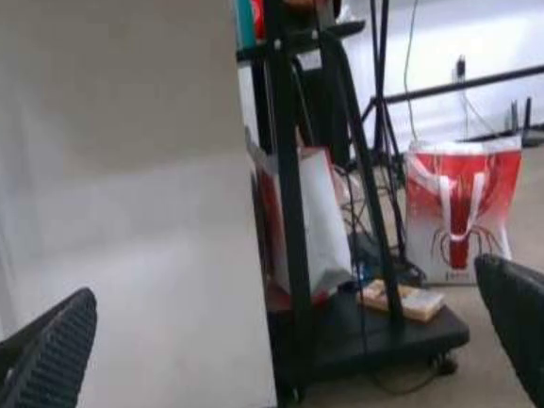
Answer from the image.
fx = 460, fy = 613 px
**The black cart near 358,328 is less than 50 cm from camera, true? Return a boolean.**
False

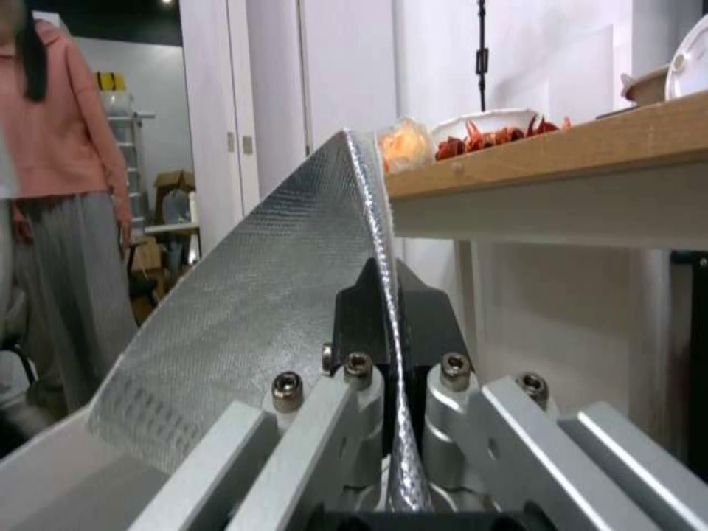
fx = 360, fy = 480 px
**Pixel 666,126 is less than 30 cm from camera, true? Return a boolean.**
True

